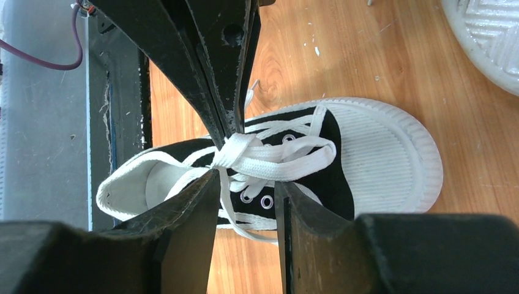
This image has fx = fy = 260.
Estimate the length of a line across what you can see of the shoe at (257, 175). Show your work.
True span: about 23.4 cm
Edge pixels: (98, 204), (435, 144)
Span in pixels = sqrt((435 - 98)^2 + (204 - 144)^2) = 342 px
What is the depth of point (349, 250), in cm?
3.7
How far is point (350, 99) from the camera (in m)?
0.166
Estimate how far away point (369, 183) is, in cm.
14.7
